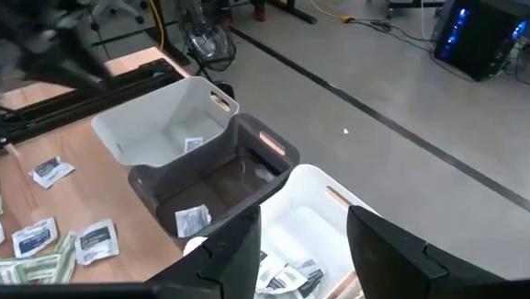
**Question:** Which way could the green-and-white strip packet @ <10, 276> slide in the image and risk hitting the small packet @ <95, 242>, right or left?
**Answer:** Right.

**Question:** Does the left side of the frame lie nearer to the green-and-white strip packet @ <10, 276> than the right side does?
**Answer:** Yes.

**Question:** A hand reaching in from which edge of the photo is less likely to knock the small packet @ <95, 242>, left or right?
**Answer:** Right.

